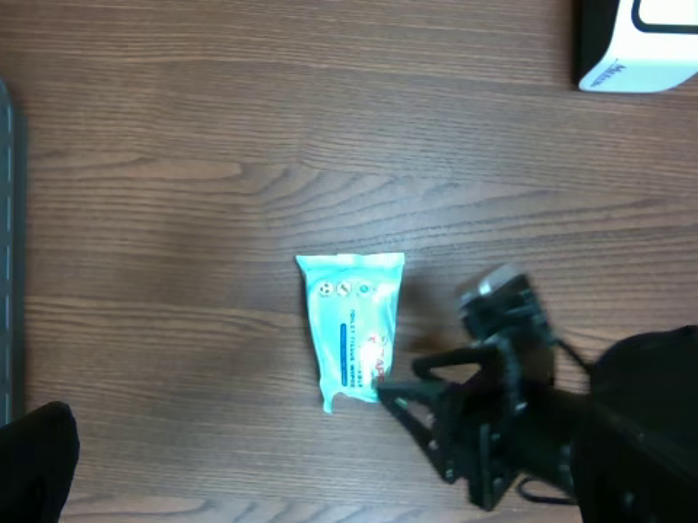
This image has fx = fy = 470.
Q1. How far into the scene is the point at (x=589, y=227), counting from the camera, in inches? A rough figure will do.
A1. approximately 17 inches

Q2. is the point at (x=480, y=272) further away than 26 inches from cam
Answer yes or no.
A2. no

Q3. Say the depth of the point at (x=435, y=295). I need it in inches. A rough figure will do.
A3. approximately 16 inches

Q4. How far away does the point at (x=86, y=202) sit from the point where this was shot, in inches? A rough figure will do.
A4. approximately 15 inches

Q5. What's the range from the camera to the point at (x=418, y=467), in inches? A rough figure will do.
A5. approximately 16 inches

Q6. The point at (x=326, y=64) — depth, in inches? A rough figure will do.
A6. approximately 16 inches

